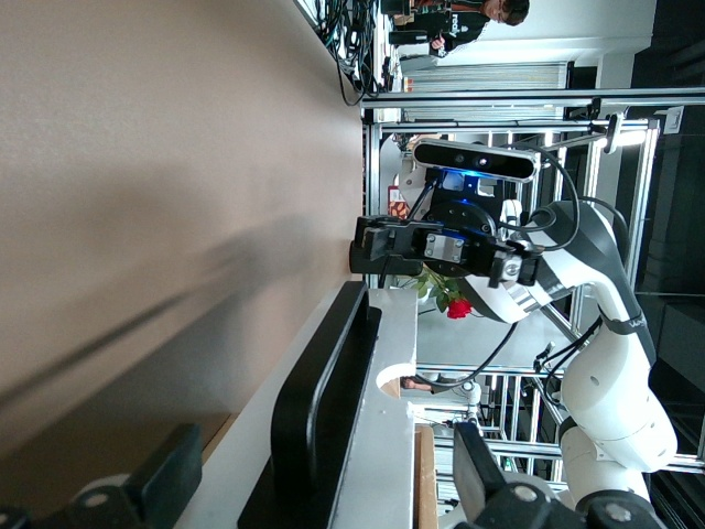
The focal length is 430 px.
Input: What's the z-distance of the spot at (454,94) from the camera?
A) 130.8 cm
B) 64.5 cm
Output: A
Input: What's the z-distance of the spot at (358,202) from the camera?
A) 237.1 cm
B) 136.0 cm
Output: B
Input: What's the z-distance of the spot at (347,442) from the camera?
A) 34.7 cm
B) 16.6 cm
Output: B
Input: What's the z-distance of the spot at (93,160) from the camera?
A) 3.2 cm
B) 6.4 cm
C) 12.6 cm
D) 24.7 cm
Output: D
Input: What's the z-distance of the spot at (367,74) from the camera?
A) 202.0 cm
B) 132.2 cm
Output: B
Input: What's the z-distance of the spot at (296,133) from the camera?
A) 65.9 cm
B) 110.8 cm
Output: A
